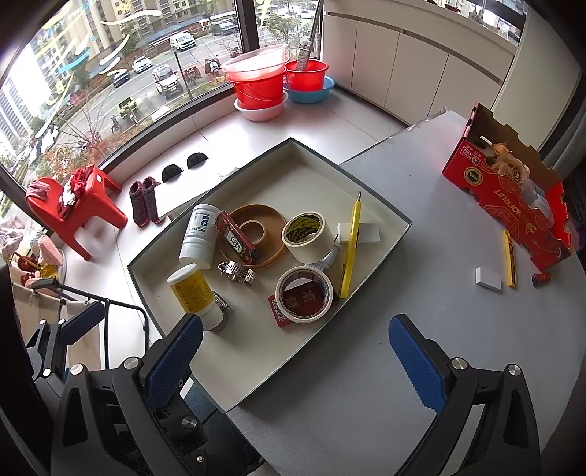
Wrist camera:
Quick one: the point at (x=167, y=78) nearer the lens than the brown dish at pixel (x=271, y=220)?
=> No
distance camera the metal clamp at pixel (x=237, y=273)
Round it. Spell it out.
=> Twenty-one centimetres
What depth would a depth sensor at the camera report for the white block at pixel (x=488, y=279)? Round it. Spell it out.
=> Twenty-three centimetres
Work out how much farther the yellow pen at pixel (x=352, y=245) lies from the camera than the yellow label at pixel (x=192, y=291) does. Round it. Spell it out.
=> Five centimetres
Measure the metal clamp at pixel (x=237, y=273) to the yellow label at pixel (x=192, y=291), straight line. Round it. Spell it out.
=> Five centimetres
